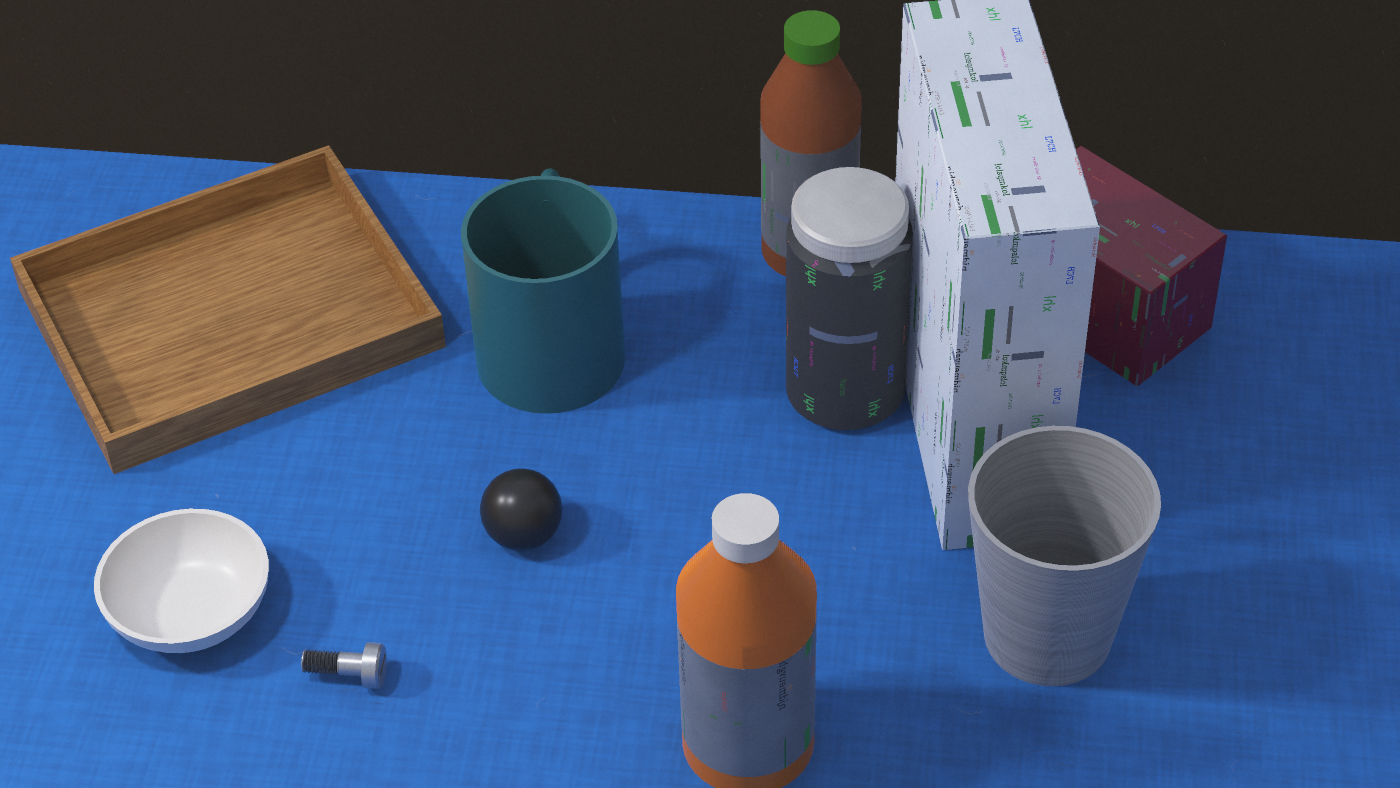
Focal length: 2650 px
Depth estimate for pixel x=215, y=643, please. A rough figure will do. Write numbers in words. one hundred thirty-three centimetres
how far away is pixel x=507, y=603 from the camera in this shot
A rough figure will do. Write numbers in words. one hundred thirty-six centimetres
How much distance separates the camera from the box near x=988, y=241? A rough figure will do. Write numbers in words. one hundred twenty-two centimetres
Distance of pixel x=666, y=135 relative to the box near x=988, y=241? A rough figure will do. Write numbers in words. eighty-two centimetres
How far does pixel x=905, y=537 lie from the point of view of this shot? A rough figure will do. Write numbers in words. one hundred thirty-nine centimetres
Which of these two is further from the camera: the jar near x=847, y=298, pixel x=666, y=135? pixel x=666, y=135
